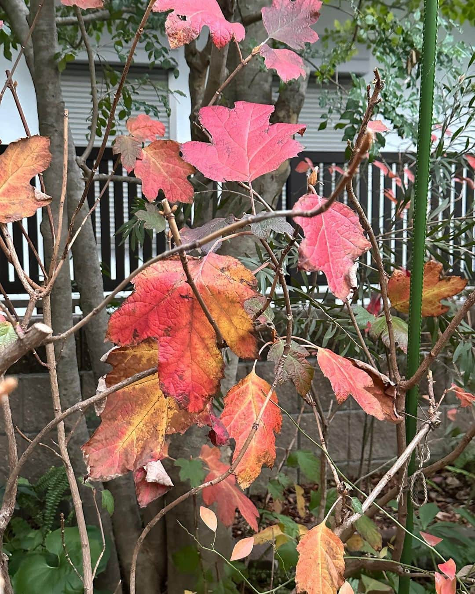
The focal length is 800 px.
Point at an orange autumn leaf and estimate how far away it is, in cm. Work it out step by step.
Location: (189, 323)
Edge pixels: (174, 398), (207, 254)
Apparent size = √((207 - 174)² + (398 - 254)²) = 148 px
Real size ≈ 13.3 cm
Depth = focal length · real size / apparent size = 800 · 13.3 / 148 = 71.9 cm
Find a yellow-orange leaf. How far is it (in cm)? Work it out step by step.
Location: (133, 417)
Edge pixels: (115, 476), (154, 341)
Apparent size = √((154 - 115)² + (476 - 341)²) = 141 px
Real size ≈ 13.6 cm
Depth = focal length · real size / apparent size = 800 · 13.6 / 141 = 77.2 cm
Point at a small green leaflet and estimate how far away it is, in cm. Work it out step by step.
Location: (293, 365)
Edge pixels: (277, 340), (309, 389)
Apparent size = √((309 - 277)² + (389 - 340)²) = 59 px
Real size ≈ 6.0 cm
Depth = focal length · real size / apparent size = 800 · 6.0 / 59 = 81.4 cm
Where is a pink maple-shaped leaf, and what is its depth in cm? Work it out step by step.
Location: (241, 142)
Edge pixels: (181, 151), (301, 133)
Apparent size = √((301 - 181)² + (151 - 133)²) = 121 px
Real size ≈ 12.0 cm
Depth = focal length · real size / apparent size = 800 · 12.0 / 121 = 79.3 cm
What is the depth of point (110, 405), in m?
0.772
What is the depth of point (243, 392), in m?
0.827
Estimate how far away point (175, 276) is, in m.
0.727
